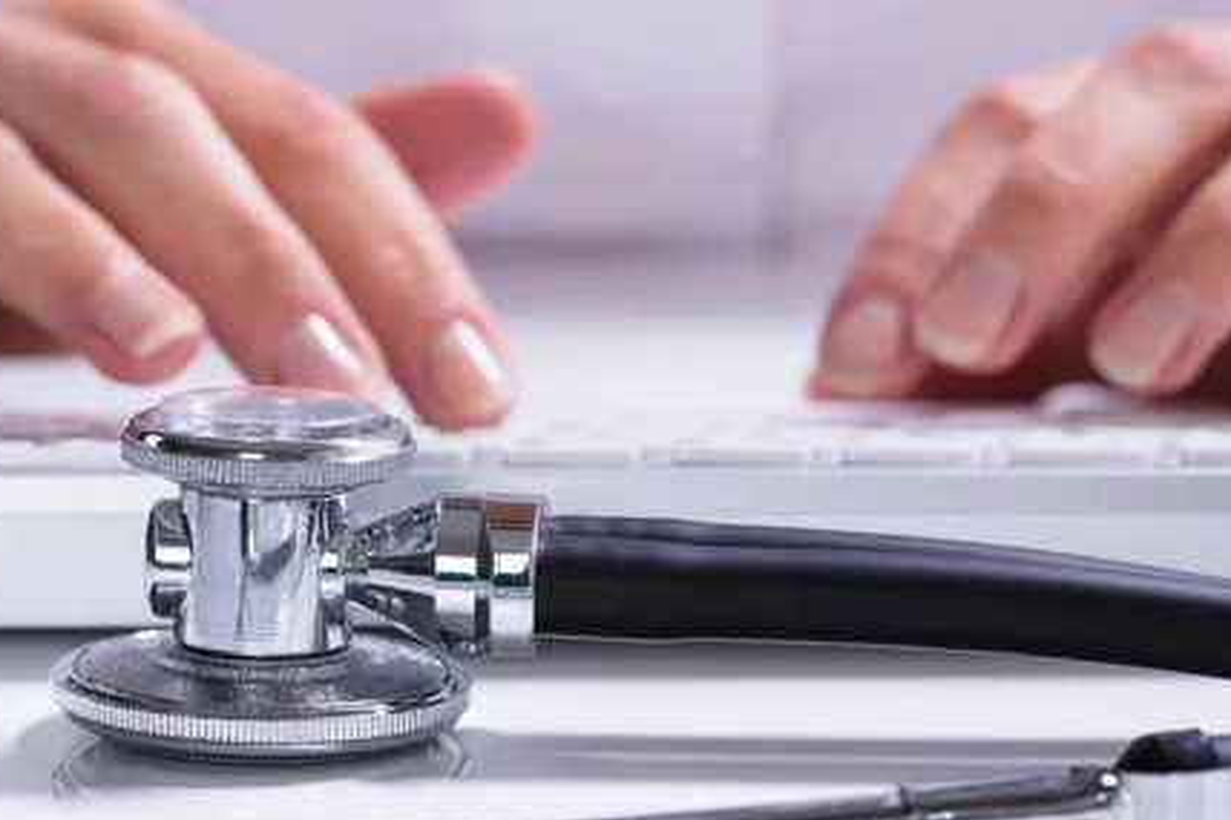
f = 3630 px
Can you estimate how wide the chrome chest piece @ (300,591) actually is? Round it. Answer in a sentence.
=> The physical width of the chrome chest piece @ (300,591) comes out to 4 cm.
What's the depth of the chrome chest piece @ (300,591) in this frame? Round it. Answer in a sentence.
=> The camera's distance to the chrome chest piece @ (300,591) comes out to 40 cm.
